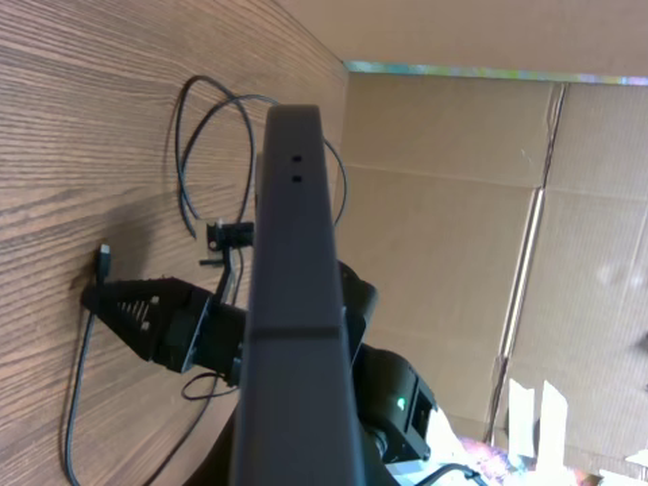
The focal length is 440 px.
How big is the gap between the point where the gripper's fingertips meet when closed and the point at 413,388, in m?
0.30

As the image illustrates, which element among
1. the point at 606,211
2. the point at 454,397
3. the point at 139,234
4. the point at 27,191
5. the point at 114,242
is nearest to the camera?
the point at 27,191

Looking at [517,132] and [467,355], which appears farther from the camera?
[467,355]

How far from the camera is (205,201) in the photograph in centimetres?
52.5

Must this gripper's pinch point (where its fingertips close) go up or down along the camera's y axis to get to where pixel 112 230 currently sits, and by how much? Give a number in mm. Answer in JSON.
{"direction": "up", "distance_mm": 45}

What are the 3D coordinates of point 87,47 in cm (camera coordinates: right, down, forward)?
(-18.4, -15.2, 32.9)

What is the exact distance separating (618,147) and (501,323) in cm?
42.5

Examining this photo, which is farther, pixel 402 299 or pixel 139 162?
pixel 402 299

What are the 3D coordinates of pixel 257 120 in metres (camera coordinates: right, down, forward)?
(-0.096, -0.174, 0.621)

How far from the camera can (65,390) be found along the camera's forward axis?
0.36 m

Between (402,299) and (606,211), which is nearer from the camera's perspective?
(606,211)

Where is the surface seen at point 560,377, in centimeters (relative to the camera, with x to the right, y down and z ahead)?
(51.3, 29.2, 97.2)

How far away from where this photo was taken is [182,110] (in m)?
0.45

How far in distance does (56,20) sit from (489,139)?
33.87 inches

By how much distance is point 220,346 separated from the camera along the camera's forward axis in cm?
34.1

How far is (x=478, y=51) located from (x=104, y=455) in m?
0.82

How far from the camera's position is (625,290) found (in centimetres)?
91.7

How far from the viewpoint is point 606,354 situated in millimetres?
941

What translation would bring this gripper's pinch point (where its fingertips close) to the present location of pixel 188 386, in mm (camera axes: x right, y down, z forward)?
(-167, 150, 455)

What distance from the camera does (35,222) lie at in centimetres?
31.0

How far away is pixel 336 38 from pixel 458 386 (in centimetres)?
80.3

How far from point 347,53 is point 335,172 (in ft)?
0.88

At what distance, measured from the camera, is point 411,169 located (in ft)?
3.33

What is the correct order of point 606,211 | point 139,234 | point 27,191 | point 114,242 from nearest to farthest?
point 27,191
point 114,242
point 139,234
point 606,211

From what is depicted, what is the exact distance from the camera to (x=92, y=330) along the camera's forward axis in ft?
1.25

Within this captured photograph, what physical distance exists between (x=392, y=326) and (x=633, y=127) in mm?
640

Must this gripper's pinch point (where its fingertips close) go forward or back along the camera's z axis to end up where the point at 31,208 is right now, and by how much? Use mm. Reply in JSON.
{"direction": "forward", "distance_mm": 210}
